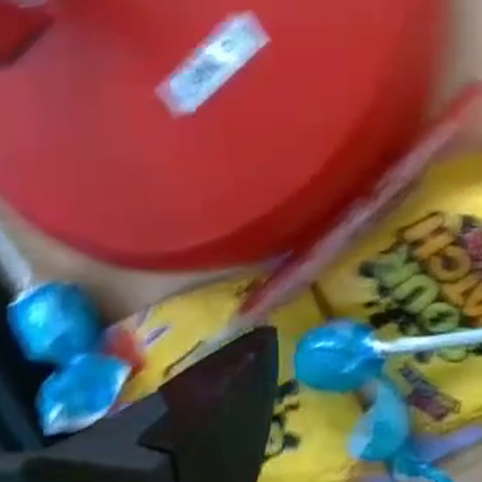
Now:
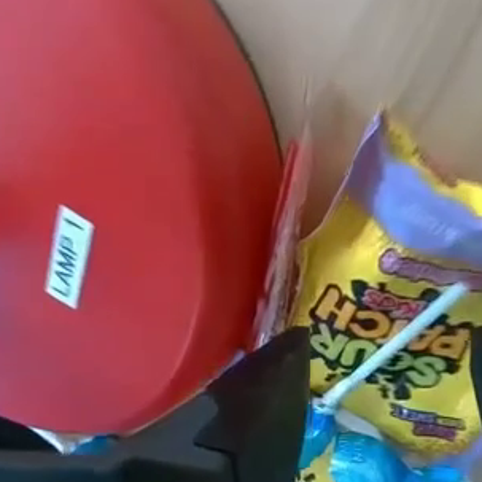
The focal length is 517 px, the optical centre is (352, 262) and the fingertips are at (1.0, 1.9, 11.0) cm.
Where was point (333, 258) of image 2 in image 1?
[450, 190]
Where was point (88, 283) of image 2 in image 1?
[218, 95]
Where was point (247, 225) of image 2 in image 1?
[391, 122]
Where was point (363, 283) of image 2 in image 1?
[473, 221]
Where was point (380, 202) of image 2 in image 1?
out of view
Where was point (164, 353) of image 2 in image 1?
[249, 199]
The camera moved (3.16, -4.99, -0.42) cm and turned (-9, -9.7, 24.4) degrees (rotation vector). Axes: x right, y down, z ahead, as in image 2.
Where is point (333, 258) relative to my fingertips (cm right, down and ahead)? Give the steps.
Same point in image 1: (450, 190)
Lens distortion: small
Without the rotation = (450, 190) rotated by (9, 9.7, -24.4) degrees = (487, 45)
Disparity in y = 45 - 258 = -213 px
Pixels from centre = 45 - 262 = -217 px
Depth = (focal length × move down - pixels from centre × move ahead) / disparity = (517 × (-4.99) - (-217) × (-0.42)) / (-213) = (-2579.83 - 91.14) / (-213) = -2670.97 / (-213) = 12.5 cm
Right of the camera = (x - centre x) × depth / focal length = (333 - 352) × 12.5 / 517 = -0.5 cm
Down from the camera = (y - centre y) × depth / focal length = (258 - 262) × 12.5 / 517 = -0.1 cm
Offset = (right, down, depth) - fingertips = (-0.5, -0.1, 12.5) - (1.0, 1.9, 11.0) = (-1.5, -2.0, 1.5) cm
Between the fingers? no
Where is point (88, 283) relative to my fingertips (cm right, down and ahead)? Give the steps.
Same point in image 1: (218, 95)
Lens distortion: small
Without the rotation = (218, 95) rotated by (9, 9.7, -24.4) degrees = (227, 66)
Disparity in y = 66 - 283 = -217 px
Pixels from centre = 66 - 262 = -196 px
Depth = (focal length × move down - pixels from centre × move ahead) / disparity = (517 × (-4.99) - (-196) × (-0.42)) / (-217) = (-2579.83 - 82.32) / (-217) = -2662.15 / (-217) = 12.3 cm
Right of the camera = (x - centre x) × depth / focal length = (88 - 352) × 12.3 / 517 = -6.3 cm
Down from the camera = (y - centre y) × depth / focal length = (283 - 262) × 12.3 / 517 = 0.5 cm
Offset = (right, down, depth) - fingertips = (-6.3, 0.5, 12.3) - (1.0, 1.9, 11.0) = (-7.3, -1.4, 1.3) cm
Between the fingers? no
